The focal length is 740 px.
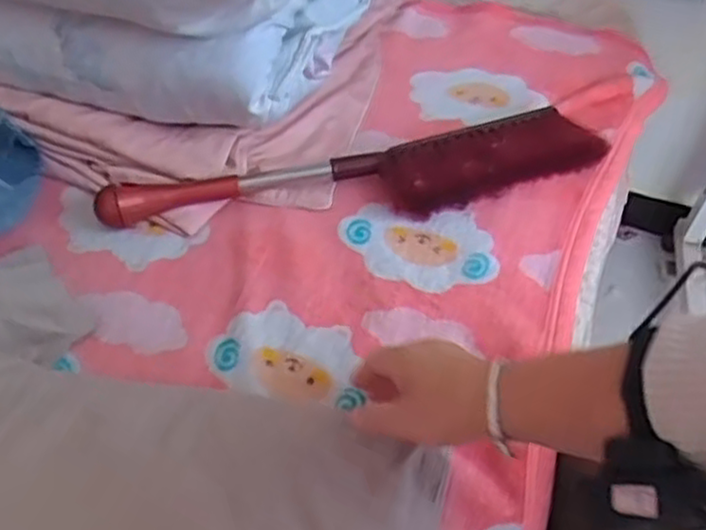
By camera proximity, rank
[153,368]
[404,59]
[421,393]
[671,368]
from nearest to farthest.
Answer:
[671,368] < [421,393] < [153,368] < [404,59]

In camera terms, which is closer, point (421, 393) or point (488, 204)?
point (421, 393)

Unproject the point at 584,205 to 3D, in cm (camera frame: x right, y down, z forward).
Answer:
(22.1, -5.7, 70.4)

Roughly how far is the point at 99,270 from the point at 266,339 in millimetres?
176

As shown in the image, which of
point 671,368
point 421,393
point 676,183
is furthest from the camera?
point 676,183

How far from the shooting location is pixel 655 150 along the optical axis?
3.745 feet

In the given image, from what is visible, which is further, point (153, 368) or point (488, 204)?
point (488, 204)

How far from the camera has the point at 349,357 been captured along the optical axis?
61.4 cm

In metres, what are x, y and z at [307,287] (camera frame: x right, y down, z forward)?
(-0.041, 0.020, 0.662)

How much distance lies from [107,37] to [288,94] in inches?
6.83

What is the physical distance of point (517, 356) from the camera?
61.0cm

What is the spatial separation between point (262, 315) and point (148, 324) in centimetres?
10.0

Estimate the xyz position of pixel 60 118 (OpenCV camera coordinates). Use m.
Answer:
(-0.296, -0.147, 0.746)

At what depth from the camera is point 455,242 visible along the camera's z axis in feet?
2.251

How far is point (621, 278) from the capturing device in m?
1.178

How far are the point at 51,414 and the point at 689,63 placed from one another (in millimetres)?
924

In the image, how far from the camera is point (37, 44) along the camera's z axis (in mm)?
705

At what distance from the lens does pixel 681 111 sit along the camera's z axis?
108.0 cm

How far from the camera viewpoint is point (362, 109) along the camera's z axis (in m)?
0.805

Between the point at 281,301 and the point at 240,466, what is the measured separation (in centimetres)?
17.9

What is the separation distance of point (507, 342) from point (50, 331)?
1.275 feet

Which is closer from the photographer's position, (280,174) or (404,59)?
(280,174)

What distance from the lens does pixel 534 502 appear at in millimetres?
527
